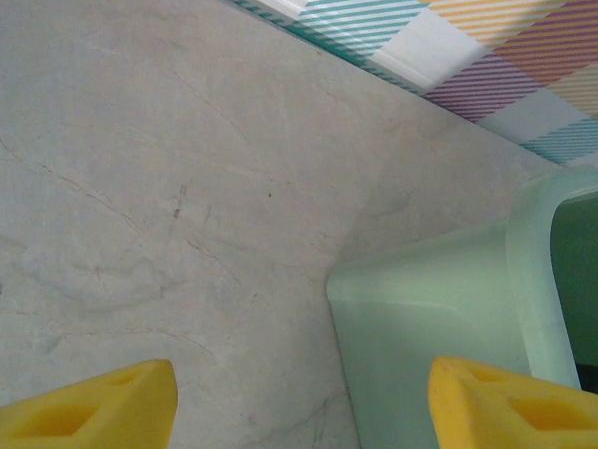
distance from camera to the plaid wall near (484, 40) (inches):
14.5
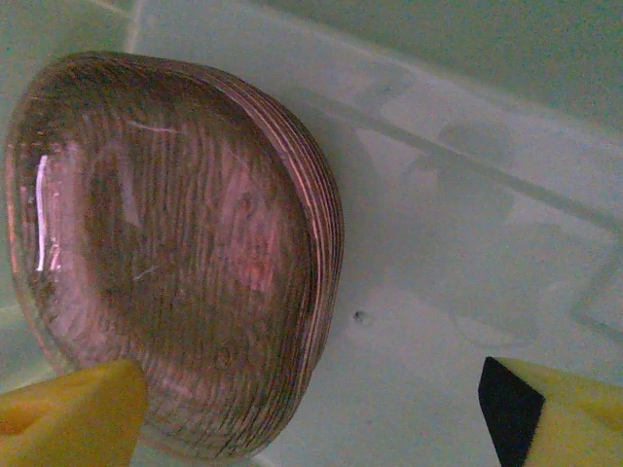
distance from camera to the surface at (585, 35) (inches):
4.7
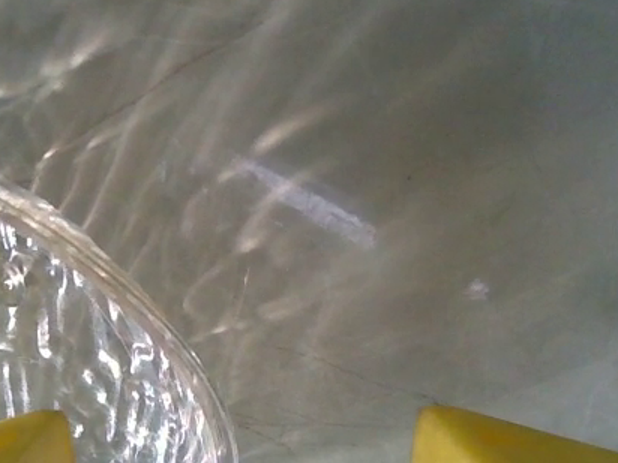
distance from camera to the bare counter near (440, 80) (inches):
2.8
